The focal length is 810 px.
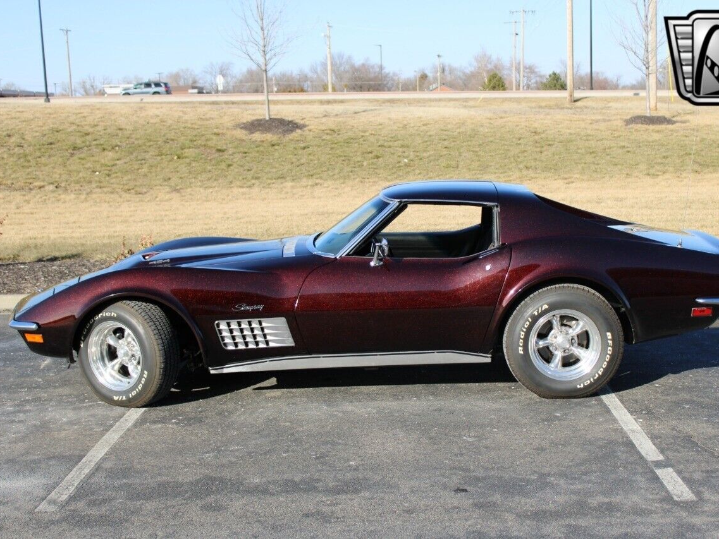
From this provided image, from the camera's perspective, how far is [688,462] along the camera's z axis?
4.22 metres

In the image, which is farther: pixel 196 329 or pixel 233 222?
pixel 233 222

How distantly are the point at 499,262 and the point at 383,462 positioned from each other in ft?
5.16

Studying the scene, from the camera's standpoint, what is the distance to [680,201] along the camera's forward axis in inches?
733

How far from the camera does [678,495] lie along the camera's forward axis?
12.6ft

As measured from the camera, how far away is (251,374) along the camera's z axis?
20.2 ft

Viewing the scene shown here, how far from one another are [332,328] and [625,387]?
207 centimetres

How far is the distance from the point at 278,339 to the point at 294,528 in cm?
176

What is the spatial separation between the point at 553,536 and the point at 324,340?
85.2 inches

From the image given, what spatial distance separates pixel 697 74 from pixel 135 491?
902 centimetres

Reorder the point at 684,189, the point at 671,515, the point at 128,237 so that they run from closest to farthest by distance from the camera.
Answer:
the point at 671,515 → the point at 128,237 → the point at 684,189

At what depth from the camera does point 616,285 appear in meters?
5.21

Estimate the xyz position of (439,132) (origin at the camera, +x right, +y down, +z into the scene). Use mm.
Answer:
(3060, -5226, 30908)

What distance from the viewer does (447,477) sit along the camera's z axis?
4132 millimetres

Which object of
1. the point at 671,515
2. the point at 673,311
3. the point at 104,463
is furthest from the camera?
the point at 673,311

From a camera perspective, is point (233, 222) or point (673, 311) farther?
point (233, 222)

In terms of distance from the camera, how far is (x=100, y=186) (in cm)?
2372

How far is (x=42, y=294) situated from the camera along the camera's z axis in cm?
569

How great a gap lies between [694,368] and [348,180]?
1907cm

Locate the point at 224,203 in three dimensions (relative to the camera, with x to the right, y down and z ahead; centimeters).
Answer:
(-351, -171, 2118)

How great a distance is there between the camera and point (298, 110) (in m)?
36.5

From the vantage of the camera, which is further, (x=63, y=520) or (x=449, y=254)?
(x=449, y=254)

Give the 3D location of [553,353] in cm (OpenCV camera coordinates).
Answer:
(126, 55, 527)
